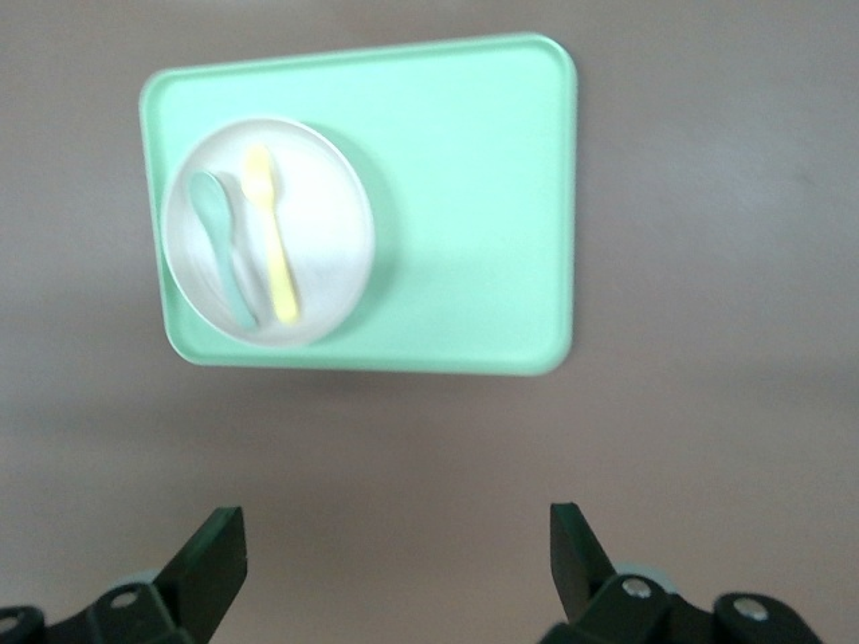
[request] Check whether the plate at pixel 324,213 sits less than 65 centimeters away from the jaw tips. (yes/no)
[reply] Yes.
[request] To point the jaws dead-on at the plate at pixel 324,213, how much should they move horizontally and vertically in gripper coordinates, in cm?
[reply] Left: 7.9 centimeters, up: 12.1 centimeters.
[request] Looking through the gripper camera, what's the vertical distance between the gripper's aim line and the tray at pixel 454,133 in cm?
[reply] Up: 18.2 centimeters.
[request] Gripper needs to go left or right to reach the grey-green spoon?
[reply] Left.
